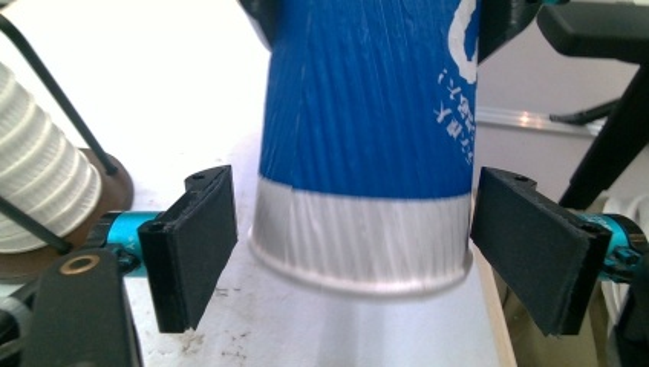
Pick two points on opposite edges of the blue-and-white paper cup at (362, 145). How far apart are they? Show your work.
Real span: about 6.0 cm
Edges: (264, 142), (472, 149)
Span in the image = sqrt((472 - 264)^2 + (149 - 142)^2) = 208 px
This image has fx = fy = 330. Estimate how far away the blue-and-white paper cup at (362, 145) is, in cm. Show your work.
Distance from the camera = focal length * real span / span in the image = 330 * 6.0 / 208 = 9.5 cm
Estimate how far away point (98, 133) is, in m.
0.29
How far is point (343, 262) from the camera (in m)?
0.09
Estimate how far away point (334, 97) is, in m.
0.09
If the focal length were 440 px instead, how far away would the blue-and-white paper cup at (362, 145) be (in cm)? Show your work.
Distance from the camera = focal length * real span / span in the image = 440 * 6.0 / 208 = 12.7 cm
